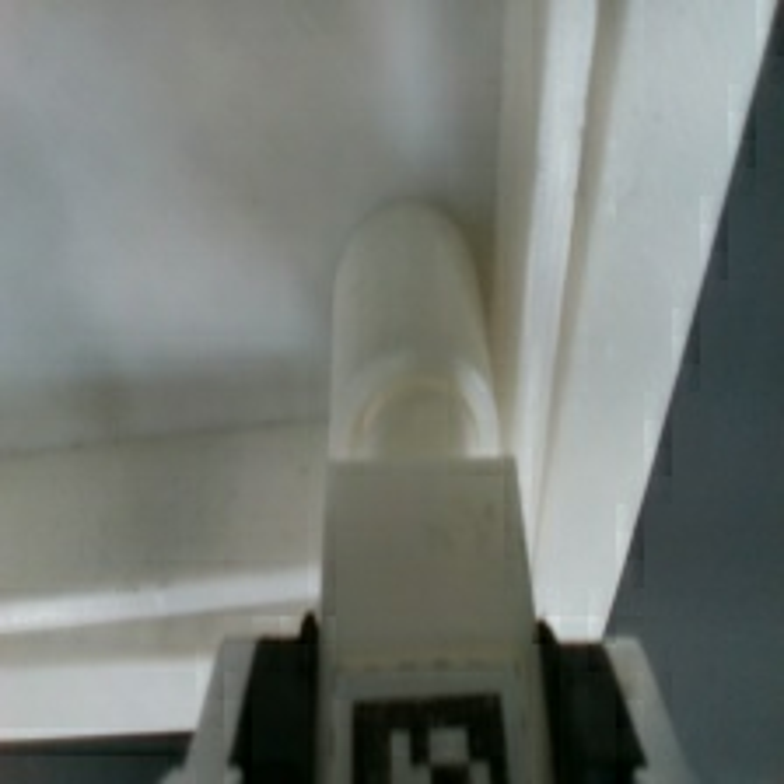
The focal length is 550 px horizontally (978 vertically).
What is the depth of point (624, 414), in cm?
10.8
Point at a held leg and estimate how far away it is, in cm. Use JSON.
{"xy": [421, 386], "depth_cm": 10.3}
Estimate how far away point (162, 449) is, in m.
0.139
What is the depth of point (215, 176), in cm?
11.2
